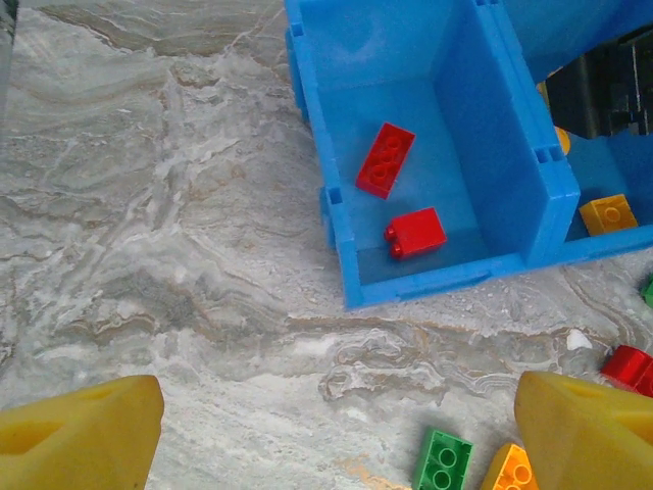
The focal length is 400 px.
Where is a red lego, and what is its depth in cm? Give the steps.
Pixel: (393, 143)
Edge pixels: (370, 192), (399, 129)
Size in the image = sqrt((399 - 370)^2 + (192 - 129)^2) = 69 px
Physical size ≈ 6.6 cm
Distance from the camera = focal length * physical size / size in the image = 400 * 6.6 / 69 = 38.3 cm
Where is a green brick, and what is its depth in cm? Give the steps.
Pixel: (445, 454)
Edge pixels: (419, 458), (467, 469)
Size in the image = sqrt((467 - 419)^2 + (469 - 458)^2) = 49 px
Physical size ≈ 3.5 cm
Distance from the camera = focal length * physical size / size in the image = 400 * 3.5 / 49 = 28.6 cm
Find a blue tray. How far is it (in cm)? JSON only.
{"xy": [439, 68], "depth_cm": 38.5}
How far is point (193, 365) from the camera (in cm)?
33.6
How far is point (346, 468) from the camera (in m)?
0.316
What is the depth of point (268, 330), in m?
0.345
